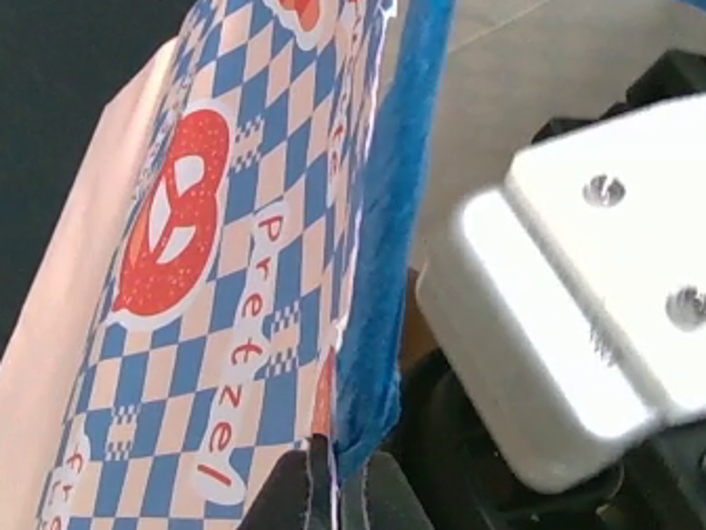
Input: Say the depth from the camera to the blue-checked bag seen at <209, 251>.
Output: Approx. 18.1 centimetres.
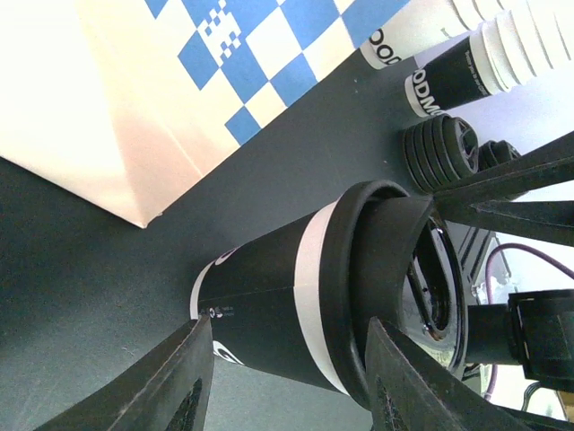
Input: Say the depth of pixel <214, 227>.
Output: Approx. 21.7 centimetres.
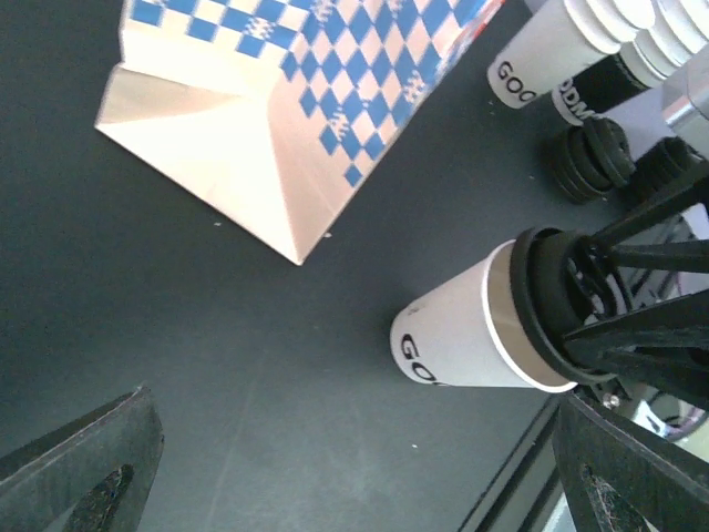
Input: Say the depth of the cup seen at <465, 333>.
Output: Approx. 24.1 centimetres.
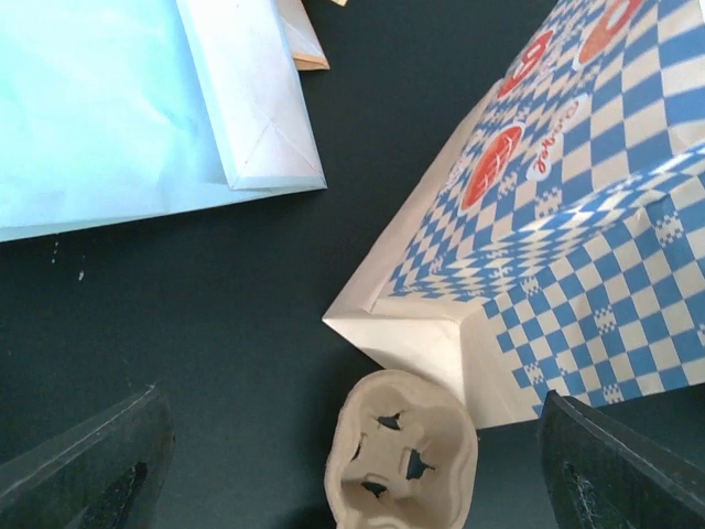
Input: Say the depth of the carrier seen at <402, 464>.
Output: Approx. 32.3 centimetres.
